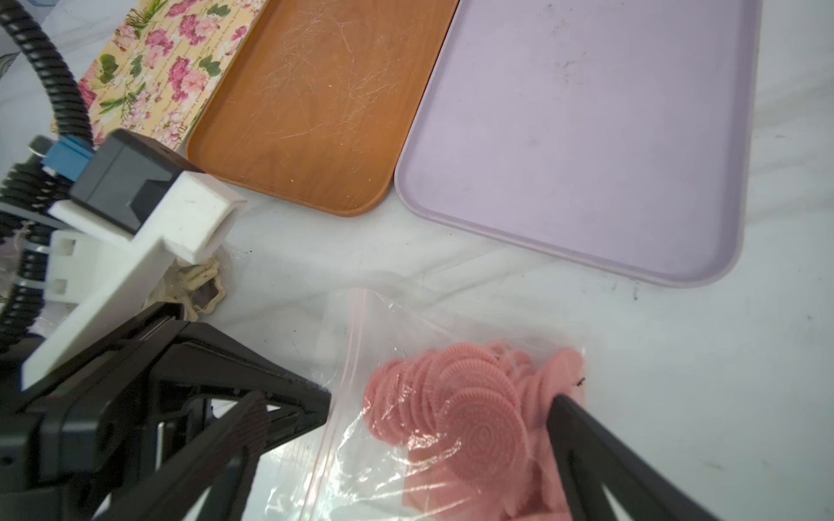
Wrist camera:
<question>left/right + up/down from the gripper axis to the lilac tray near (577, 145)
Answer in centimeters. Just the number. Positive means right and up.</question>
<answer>[+13, +6]</answer>
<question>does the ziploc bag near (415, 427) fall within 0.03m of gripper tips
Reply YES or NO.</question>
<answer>NO</answer>
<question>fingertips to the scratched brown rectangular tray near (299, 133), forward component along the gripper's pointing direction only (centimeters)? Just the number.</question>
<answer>23</answer>
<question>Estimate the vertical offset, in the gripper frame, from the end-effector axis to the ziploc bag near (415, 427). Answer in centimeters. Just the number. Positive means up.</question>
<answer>-5</answer>
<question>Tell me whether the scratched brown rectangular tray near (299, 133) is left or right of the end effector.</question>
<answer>left</answer>
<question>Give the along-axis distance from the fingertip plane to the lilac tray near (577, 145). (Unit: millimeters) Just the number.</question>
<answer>166</answer>
